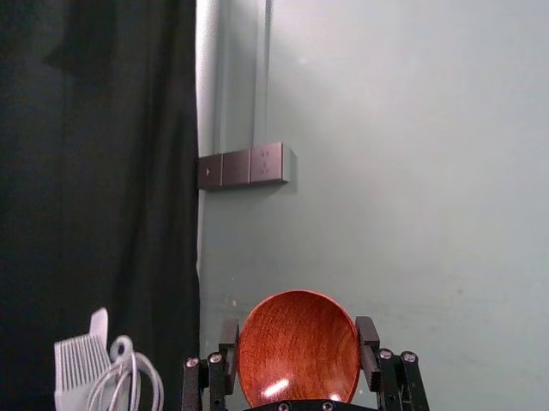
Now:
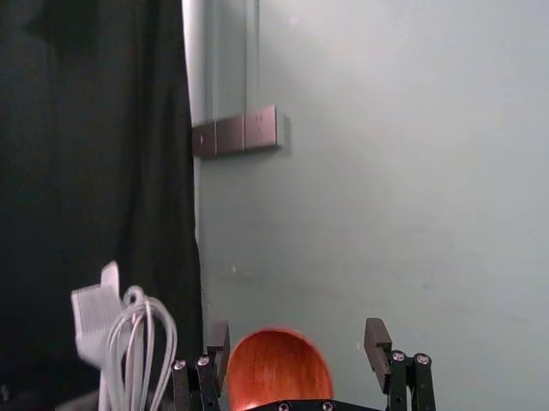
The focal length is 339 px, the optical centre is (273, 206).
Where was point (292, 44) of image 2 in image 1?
[300, 82]
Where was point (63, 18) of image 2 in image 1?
[81, 54]
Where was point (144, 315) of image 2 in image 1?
[130, 371]
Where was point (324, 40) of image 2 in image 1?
[332, 80]
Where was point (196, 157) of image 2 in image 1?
[201, 189]
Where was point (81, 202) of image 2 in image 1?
[84, 232]
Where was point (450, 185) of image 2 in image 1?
[459, 228]
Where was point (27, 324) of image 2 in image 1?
[16, 357]
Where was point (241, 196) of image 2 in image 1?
[245, 230]
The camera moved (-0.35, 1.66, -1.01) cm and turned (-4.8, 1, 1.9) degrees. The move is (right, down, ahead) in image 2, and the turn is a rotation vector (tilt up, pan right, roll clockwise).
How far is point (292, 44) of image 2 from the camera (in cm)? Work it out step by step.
Match in image 1: (300, 82)
Lens distortion: small
With the camera's turn undone = (300, 82) rotated by (4.8, -1, -1.9) degrees = (290, 48)
Shift in y = 48 - 44 = 4 px, too small to triangulate
Depth by eye ~ 75.6 cm
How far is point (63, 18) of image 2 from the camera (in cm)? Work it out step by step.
Match in image 1: (81, 54)
Lens distortion: small
With the camera's turn undone = (81, 54) rotated by (4.8, -1, -1.9) degrees = (59, 24)
Shift in y = 24 - 18 = 6 px, too small to triangulate
Depth by eye ~ 70.0 cm
